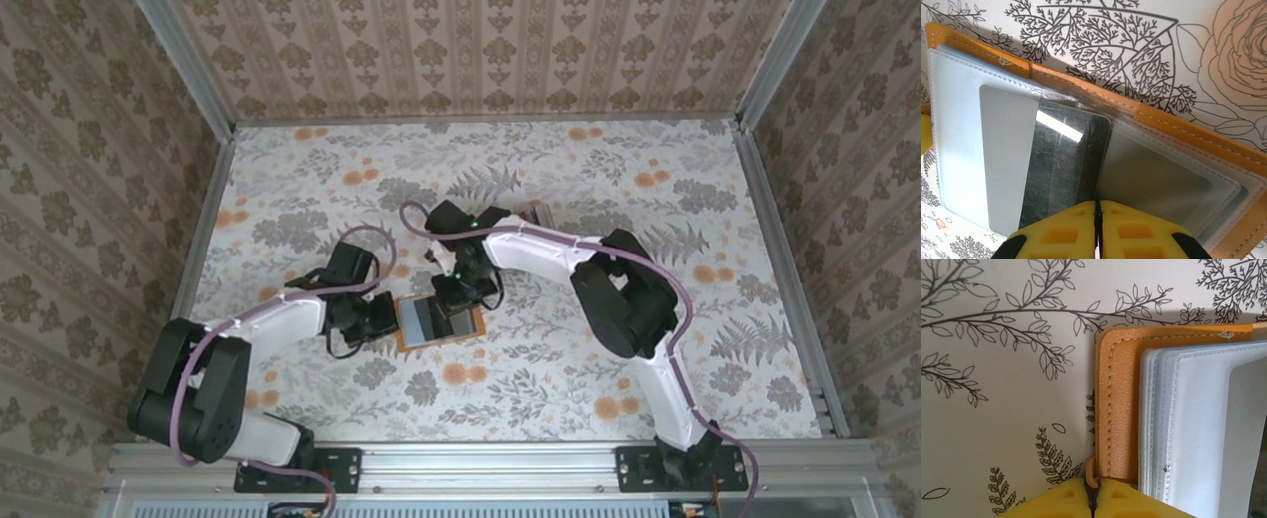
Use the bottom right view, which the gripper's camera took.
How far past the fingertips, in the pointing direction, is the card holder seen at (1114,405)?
0.7 cm
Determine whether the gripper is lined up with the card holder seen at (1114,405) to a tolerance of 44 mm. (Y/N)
Y
